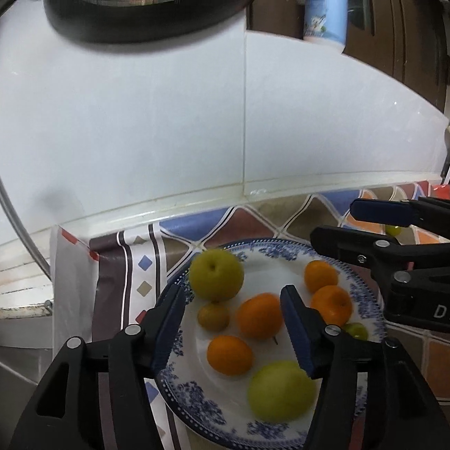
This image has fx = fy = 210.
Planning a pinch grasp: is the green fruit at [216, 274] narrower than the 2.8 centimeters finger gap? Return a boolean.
False
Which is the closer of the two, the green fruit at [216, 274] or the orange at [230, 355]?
orange
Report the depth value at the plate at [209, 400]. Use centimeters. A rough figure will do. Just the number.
12
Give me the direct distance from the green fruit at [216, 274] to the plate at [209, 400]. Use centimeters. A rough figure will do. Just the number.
10
